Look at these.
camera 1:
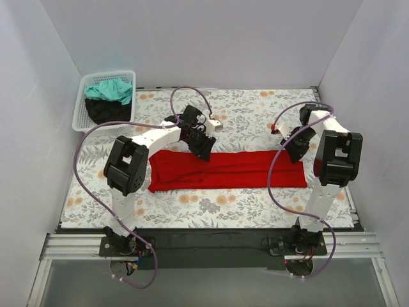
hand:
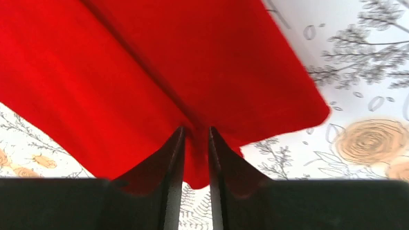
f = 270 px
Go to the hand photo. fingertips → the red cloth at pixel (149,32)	5.8 centimetres
